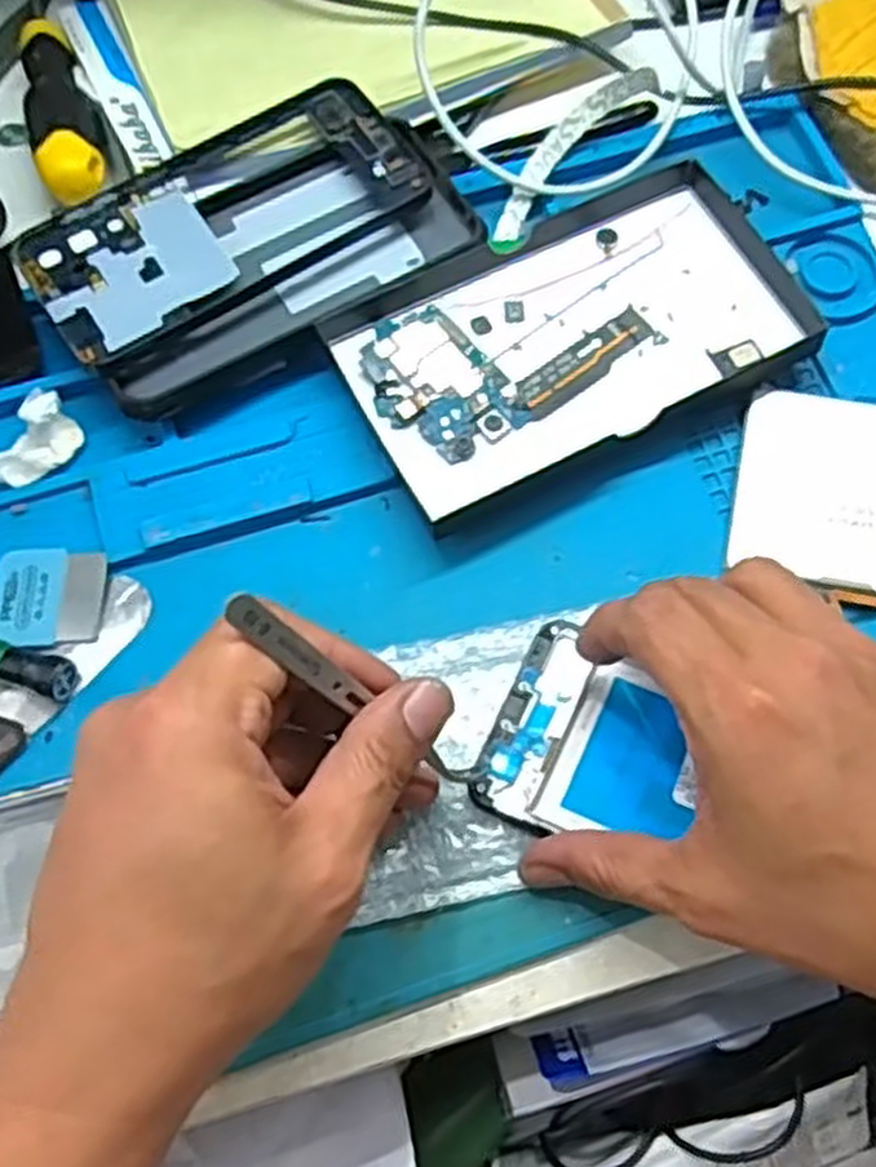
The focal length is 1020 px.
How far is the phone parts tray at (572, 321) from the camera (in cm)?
41.1
